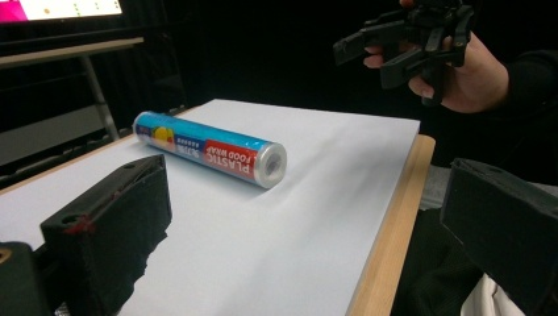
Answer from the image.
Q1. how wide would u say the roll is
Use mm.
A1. 58mm.

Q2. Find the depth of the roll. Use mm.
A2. 414mm.

